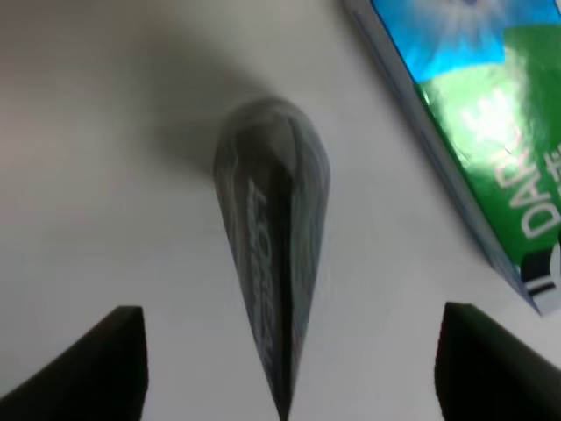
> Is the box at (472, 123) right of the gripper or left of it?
Right.
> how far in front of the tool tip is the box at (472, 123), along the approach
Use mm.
102 mm.
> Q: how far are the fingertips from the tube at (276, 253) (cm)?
2.3 cm.
